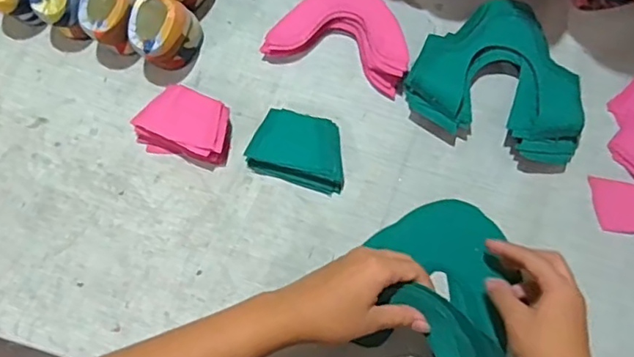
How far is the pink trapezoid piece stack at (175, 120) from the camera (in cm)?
56.0
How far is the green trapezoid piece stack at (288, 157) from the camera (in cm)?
55.5
